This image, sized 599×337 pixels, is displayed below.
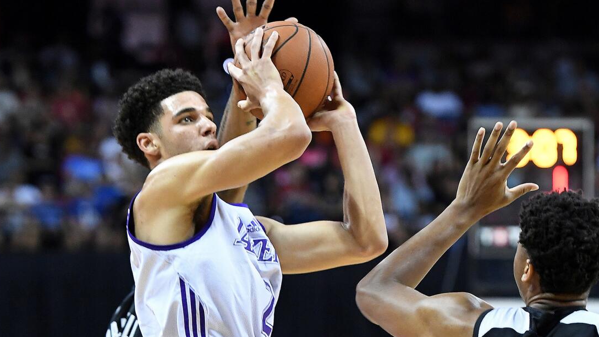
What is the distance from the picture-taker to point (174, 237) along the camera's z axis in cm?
541

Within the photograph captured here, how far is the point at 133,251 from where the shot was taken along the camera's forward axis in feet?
18.3

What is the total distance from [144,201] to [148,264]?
210mm

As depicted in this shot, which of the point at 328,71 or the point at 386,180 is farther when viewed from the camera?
the point at 386,180

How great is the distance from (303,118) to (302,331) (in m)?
9.61

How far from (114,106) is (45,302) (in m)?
6.83

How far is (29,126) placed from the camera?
63.4 ft

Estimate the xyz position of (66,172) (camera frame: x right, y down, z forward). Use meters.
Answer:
(-2.56, 0.05, 18.56)

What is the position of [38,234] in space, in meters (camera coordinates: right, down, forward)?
(-2.47, 0.63, 16.00)

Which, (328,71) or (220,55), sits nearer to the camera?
(328,71)

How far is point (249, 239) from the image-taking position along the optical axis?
5801 millimetres

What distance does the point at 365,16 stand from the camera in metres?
27.0

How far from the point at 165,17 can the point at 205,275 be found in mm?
19838

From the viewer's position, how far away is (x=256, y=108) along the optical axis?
5.71m

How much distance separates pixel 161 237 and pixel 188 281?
0.56 ft

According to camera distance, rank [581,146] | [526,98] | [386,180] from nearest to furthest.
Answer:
[581,146] → [386,180] → [526,98]

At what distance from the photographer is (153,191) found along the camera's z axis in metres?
5.33

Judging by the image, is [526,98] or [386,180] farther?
[526,98]

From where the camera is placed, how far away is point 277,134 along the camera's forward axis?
5172 millimetres

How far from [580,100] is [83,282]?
9915 mm

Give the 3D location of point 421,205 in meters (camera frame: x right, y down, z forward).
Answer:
(1.35, 0.41, 18.71)

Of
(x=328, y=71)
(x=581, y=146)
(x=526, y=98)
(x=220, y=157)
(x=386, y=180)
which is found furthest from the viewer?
(x=526, y=98)

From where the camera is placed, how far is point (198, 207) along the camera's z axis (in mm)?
5652
